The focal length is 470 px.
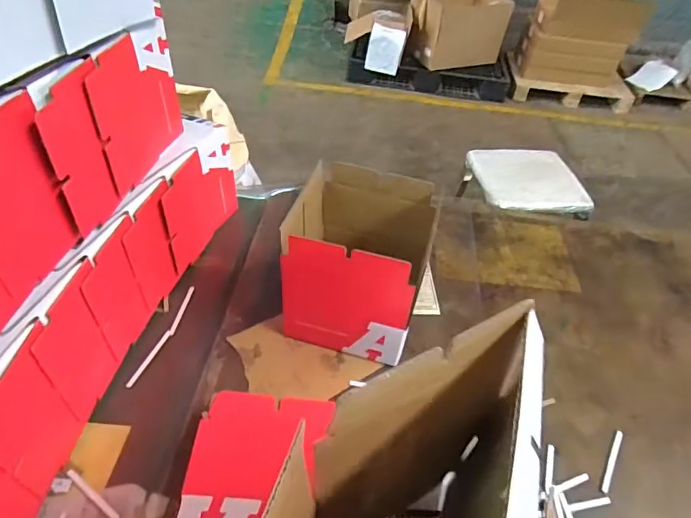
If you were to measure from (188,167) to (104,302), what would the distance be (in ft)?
0.773

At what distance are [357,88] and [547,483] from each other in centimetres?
244.5

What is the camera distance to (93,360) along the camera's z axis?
1.903 feet

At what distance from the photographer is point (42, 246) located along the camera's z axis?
496 mm

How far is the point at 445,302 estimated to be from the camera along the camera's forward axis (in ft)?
2.505

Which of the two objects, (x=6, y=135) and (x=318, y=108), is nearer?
(x=6, y=135)

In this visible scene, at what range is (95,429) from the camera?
1.885 ft

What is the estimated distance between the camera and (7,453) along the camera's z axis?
455mm

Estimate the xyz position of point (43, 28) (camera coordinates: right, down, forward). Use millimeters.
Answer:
(-271, -207, 432)

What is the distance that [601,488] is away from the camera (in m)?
0.571

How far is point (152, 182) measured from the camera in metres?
0.651

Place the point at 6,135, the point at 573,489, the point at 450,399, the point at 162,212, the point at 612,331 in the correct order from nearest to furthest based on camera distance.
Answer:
the point at 450,399 < the point at 6,135 < the point at 573,489 < the point at 162,212 < the point at 612,331

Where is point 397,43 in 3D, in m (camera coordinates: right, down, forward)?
(0.293, -1.215, 2.662)

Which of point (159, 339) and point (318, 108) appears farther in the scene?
point (318, 108)

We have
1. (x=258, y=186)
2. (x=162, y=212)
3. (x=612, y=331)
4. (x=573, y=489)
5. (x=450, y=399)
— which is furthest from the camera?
(x=258, y=186)

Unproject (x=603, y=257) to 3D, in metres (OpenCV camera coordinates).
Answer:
(0.474, -0.002, 0.858)

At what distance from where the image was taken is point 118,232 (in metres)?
0.596

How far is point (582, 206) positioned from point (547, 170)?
0.180 metres

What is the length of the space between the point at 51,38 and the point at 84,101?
76 mm

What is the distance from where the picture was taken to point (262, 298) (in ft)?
2.487

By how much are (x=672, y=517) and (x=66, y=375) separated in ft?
2.349

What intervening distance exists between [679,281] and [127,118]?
2.964 feet

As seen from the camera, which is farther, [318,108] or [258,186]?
[318,108]
